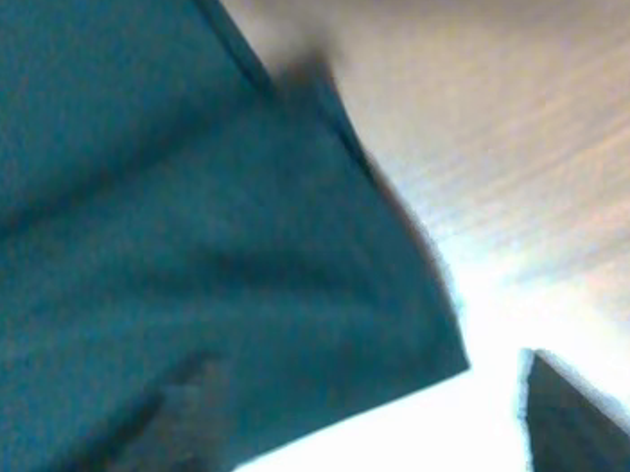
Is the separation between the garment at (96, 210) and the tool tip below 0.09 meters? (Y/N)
N
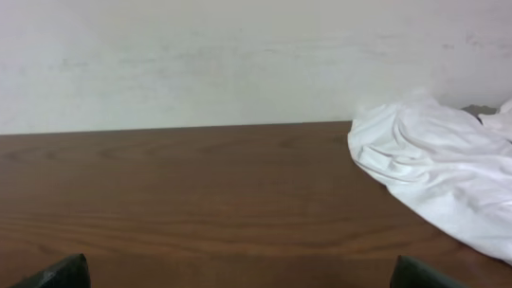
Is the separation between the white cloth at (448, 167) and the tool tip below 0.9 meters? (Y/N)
Y
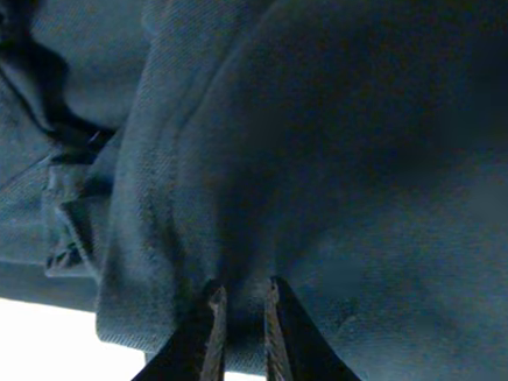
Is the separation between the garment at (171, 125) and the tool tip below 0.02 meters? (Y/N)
N
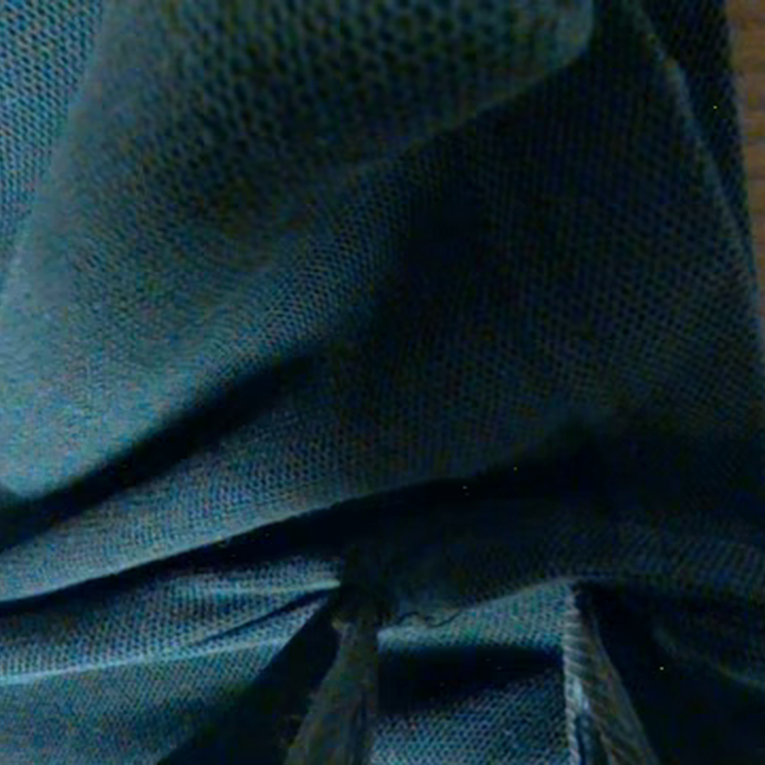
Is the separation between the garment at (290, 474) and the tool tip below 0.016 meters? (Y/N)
N
